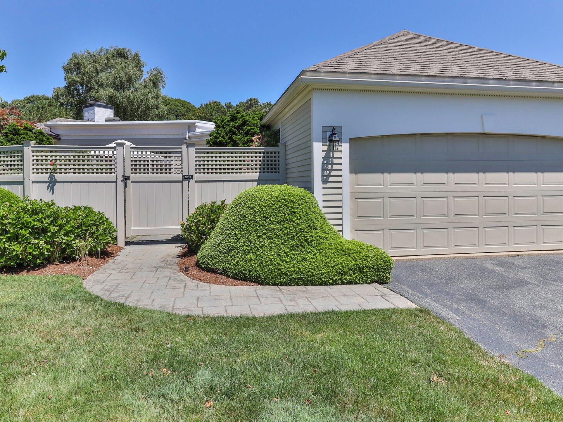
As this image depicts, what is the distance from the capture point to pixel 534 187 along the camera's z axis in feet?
21.4

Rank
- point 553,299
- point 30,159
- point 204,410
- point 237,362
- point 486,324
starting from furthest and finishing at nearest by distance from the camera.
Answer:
point 30,159 > point 553,299 > point 486,324 > point 237,362 > point 204,410

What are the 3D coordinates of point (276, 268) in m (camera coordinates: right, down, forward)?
(-0.08, 0.77, 4.58)

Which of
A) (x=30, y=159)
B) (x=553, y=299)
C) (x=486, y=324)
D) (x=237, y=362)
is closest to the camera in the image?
(x=237, y=362)

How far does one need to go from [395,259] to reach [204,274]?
3385mm

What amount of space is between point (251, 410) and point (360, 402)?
67 cm

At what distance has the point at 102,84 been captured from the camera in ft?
80.8

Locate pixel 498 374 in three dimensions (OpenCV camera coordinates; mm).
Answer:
(1550, 1163, 2507)

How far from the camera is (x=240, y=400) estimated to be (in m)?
2.12

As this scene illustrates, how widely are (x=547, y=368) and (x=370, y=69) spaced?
15.4 feet

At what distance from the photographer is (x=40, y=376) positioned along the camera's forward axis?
2.32m

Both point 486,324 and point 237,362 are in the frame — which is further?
point 486,324

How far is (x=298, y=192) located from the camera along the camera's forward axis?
490cm

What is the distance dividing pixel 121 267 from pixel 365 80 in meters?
5.05

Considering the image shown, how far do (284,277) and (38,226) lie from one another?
390cm

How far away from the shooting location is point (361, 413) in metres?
2.03

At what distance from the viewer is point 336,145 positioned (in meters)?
5.74

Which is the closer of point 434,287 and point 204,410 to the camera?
point 204,410

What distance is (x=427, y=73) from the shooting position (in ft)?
18.8

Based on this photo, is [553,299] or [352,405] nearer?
[352,405]

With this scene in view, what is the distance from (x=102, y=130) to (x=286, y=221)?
9416mm

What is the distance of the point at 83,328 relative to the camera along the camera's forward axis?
3.11 metres

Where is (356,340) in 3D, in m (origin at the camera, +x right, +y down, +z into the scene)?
(0.64, 1.10, 2.96)
